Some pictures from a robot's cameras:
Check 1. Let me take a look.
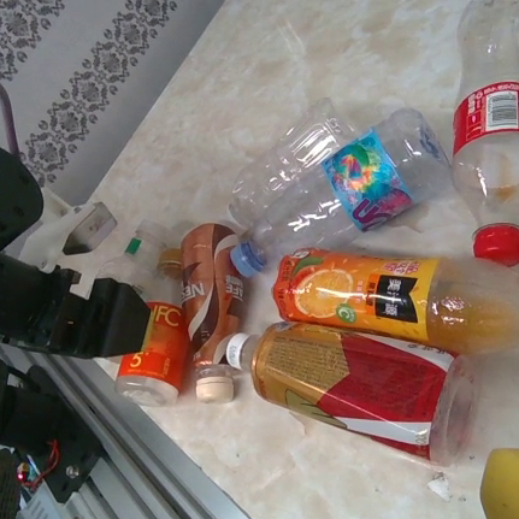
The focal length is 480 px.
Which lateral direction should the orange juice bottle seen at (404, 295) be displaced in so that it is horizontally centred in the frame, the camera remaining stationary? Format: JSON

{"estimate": "left"}

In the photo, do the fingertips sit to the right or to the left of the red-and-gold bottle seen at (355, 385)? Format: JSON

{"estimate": "left"}

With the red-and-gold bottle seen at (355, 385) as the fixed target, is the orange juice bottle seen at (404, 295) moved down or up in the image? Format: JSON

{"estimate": "down"}

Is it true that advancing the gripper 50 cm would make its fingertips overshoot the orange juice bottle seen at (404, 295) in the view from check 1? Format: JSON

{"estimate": true}

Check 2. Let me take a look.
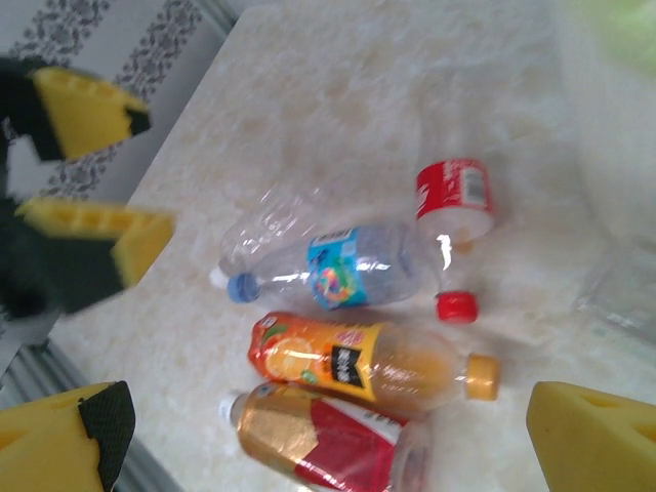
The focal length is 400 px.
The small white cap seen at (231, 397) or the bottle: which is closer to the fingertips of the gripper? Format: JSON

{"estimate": "bottle"}

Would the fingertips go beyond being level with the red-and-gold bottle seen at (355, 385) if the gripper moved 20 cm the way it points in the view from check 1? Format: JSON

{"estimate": true}

